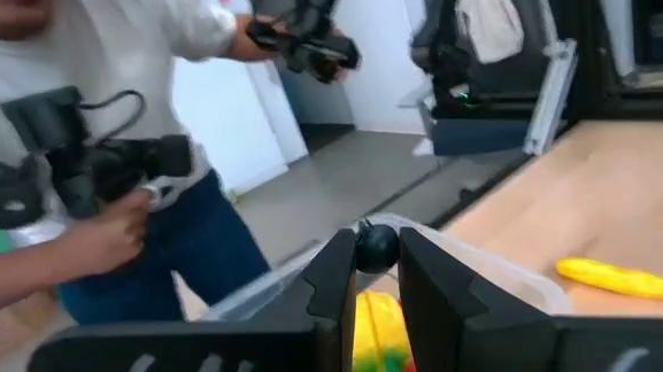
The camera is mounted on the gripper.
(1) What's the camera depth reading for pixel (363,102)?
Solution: 142.0in
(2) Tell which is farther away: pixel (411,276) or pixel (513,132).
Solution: Pixel (513,132)
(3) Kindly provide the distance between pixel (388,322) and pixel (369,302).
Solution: 0.7in
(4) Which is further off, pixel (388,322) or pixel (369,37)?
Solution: Pixel (369,37)
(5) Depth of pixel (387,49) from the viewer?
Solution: 118.5in
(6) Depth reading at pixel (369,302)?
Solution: 9.4in
